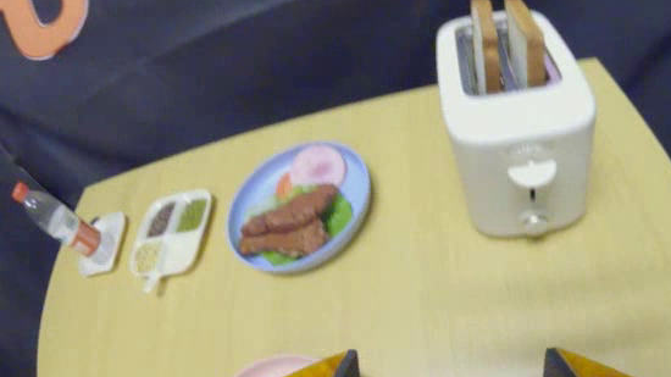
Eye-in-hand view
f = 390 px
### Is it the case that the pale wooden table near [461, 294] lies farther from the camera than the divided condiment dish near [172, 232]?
nope

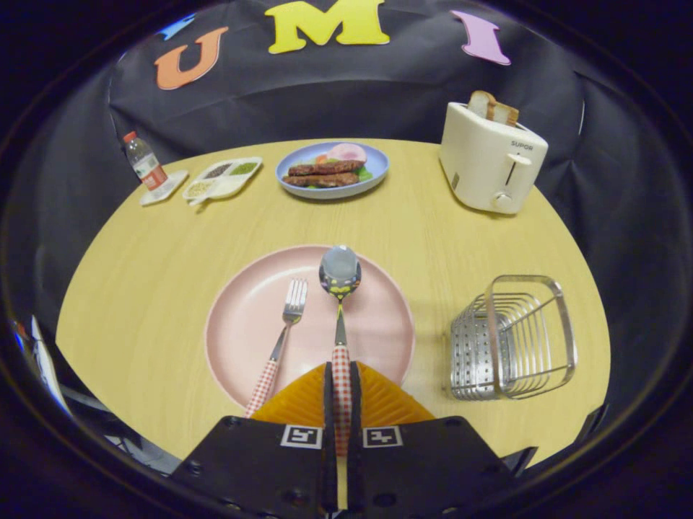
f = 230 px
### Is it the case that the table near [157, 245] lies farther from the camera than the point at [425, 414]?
yep

